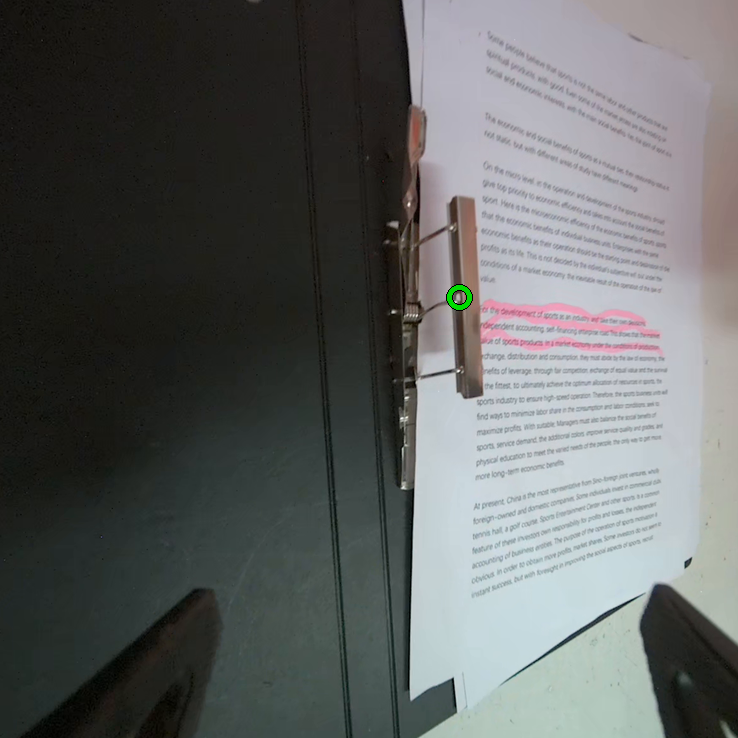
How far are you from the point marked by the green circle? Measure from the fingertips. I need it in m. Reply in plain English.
Roughly 0.105 m.
